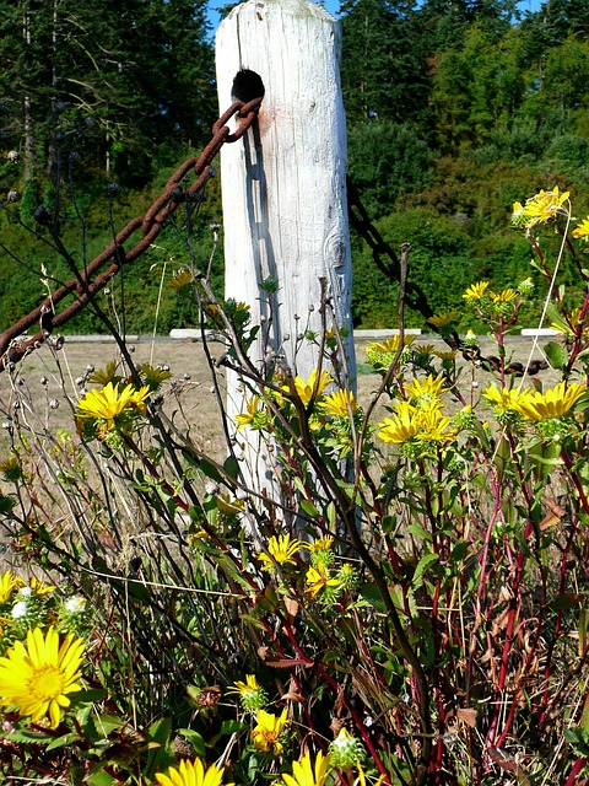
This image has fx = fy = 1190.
What depth would a depth sensor at the camera report for point <246, 222>? I need it in m. Answer: 1.11
Where along the depth axis is the yellow wildflower @ <416, 425>, counting from the camera? I need it in m. Answer: 0.77
How far into the scene is the red plant stem @ <344, 699>, counting from the camera? I need it in m. Answer: 0.82
Measure the straight-line distance from the red plant stem @ <344, 699> to point <290, 300>. I need it in m. Answer: 0.41
